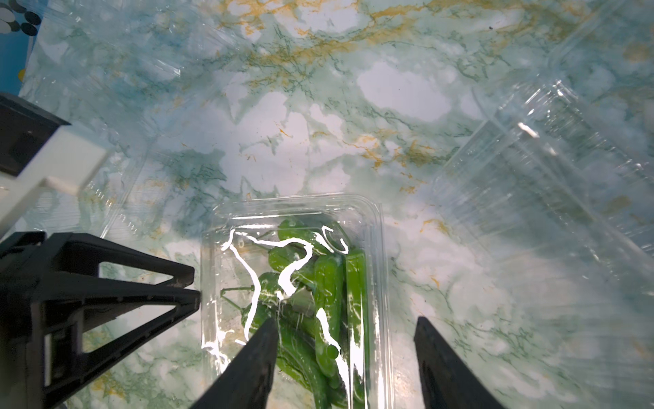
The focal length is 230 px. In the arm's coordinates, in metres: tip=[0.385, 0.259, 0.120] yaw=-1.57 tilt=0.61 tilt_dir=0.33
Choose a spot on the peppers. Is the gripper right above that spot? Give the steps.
Peppers: at (329, 283)
Going straight down, the gripper lands at: (363, 283)
Error right in the picture ≈ -0.025 m
Error up in the picture ≈ 0.000 m
Picture right, in the arm's axes = (cos(yaw), sin(yaw)) = (cos(-1.57), sin(-1.57)) = (0.001, -1.000)
Picture up, in the arm's axes = (-sin(yaw), cos(yaw)) = (1.000, 0.001)
Move = error right × picture right + error up × picture up = -0.025 × (0.001, -1.000) + 0.000 × (1.000, 0.001) = (0.000, 0.025) m
Target = tip + move = (0.385, 0.259) + (0.000, 0.025) = (0.385, 0.284) m
Length of the move = √(0.000² + 0.025²) = 0.025 m
Lined up (within 0.02 m)? 0.025 ≥ 0.02, so no
